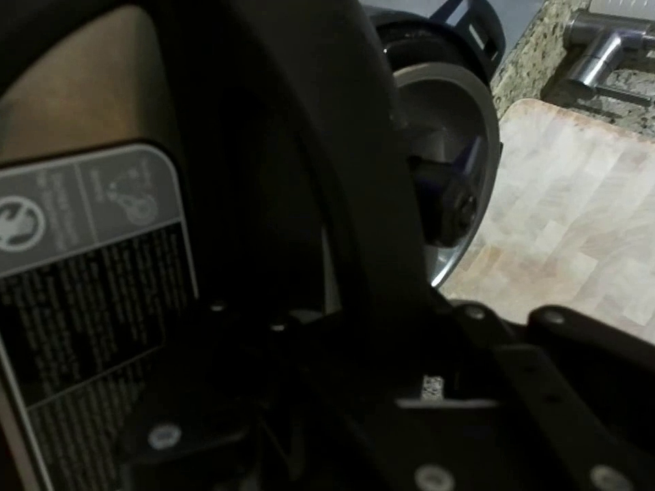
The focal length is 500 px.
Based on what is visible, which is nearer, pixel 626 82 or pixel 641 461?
pixel 641 461

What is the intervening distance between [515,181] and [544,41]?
0.211 m

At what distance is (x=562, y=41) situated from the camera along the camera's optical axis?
30.05 inches

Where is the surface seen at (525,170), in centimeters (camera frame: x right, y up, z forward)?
(28.0, 10.7, 71.8)

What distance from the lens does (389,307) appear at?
11.9cm

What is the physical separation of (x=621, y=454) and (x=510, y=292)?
62.2 centimetres

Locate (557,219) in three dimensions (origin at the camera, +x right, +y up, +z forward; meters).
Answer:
(0.305, 0.035, 0.673)

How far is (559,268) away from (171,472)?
65.2 cm

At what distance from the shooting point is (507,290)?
66.6 cm

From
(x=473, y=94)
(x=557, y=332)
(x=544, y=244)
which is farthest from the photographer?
(x=544, y=244)

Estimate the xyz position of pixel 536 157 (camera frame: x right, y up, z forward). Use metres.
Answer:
(0.295, 0.125, 0.717)

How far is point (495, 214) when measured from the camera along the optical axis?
717 millimetres

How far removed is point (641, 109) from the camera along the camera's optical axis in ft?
2.354

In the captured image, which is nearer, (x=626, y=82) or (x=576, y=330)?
(x=576, y=330)

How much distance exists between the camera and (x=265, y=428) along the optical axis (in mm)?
99

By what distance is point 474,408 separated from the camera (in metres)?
0.096

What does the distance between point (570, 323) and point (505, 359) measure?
30 millimetres

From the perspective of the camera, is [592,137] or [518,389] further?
[592,137]

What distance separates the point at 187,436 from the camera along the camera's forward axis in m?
0.086

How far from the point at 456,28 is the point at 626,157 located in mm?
458

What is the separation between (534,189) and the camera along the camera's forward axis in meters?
0.703

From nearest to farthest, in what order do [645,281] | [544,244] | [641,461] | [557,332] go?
1. [641,461]
2. [557,332]
3. [645,281]
4. [544,244]
